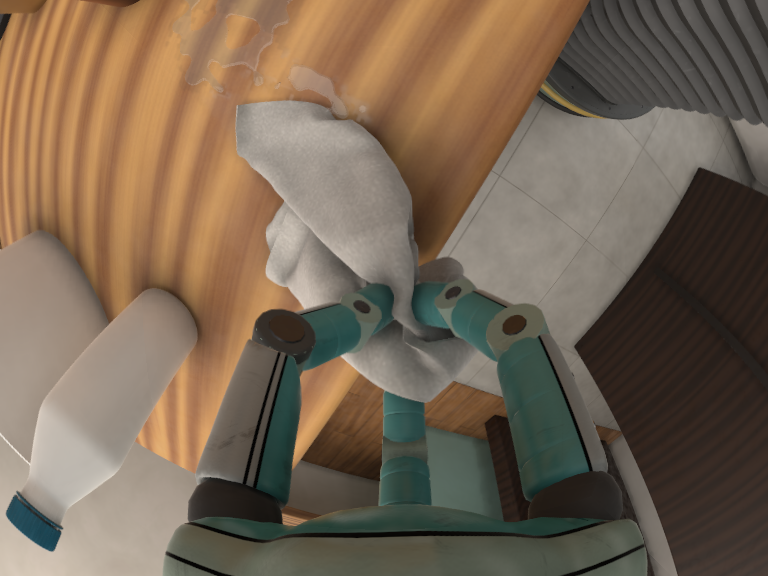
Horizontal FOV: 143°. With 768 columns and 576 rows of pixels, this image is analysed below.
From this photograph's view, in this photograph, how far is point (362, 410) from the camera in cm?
150.1

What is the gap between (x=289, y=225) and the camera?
19.6cm

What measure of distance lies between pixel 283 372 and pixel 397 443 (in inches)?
2.57

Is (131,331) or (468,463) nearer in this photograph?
(131,331)

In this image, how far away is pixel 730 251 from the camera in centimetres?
58.5

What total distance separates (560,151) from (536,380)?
1.070m

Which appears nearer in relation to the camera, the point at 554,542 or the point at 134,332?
the point at 554,542

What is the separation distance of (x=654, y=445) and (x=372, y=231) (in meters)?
1.207

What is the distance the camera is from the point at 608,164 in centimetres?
84.0

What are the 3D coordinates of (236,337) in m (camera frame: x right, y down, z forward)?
(-0.135, 0.045, 0.258)

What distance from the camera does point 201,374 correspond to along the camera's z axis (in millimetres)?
290

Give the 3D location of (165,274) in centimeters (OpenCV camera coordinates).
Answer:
(-19.4, -1.2, 22.6)

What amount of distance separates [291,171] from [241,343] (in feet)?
0.564

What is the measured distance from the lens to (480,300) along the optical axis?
97 millimetres

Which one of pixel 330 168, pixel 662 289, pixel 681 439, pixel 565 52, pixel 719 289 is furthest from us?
pixel 662 289

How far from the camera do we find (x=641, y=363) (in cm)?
86.5

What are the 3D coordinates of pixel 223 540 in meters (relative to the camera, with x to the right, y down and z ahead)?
(-0.023, 0.036, 0.029)

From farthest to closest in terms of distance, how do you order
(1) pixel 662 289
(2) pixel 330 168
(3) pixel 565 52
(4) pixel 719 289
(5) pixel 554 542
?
(1) pixel 662 289, (4) pixel 719 289, (3) pixel 565 52, (2) pixel 330 168, (5) pixel 554 542

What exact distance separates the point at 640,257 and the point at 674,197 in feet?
1.057

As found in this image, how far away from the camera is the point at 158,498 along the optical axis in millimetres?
1130

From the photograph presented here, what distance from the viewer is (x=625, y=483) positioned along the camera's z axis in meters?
1.477

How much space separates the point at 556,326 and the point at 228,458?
1409 millimetres

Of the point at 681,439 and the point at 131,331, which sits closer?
the point at 131,331
